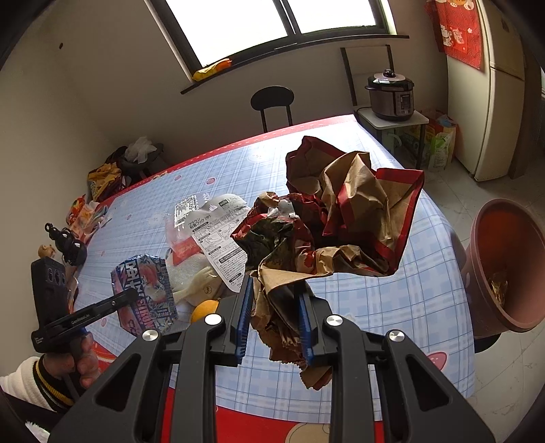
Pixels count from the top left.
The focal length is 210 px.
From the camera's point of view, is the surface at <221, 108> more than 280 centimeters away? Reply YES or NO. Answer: NO
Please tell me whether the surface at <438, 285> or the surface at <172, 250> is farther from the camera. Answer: surface at <172, 250>
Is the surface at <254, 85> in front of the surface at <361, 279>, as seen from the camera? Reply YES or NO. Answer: NO
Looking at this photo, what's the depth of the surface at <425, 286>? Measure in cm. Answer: 18.0
